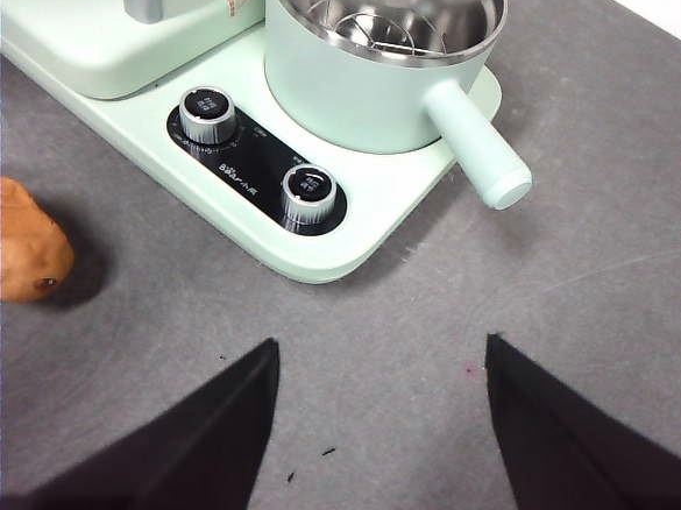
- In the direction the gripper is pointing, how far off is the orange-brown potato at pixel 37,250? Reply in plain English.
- The forward offset of the orange-brown potato at pixel 37,250 from the gripper's fingertips along the gripper's pointing direction is 0.161 m.
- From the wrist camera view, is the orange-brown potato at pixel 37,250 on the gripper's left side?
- Yep.
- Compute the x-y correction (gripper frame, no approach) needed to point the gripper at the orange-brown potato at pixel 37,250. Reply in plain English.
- To center the orange-brown potato at pixel 37,250 on the tool axis, the gripper moves 0.189 m left and 0.044 m down.
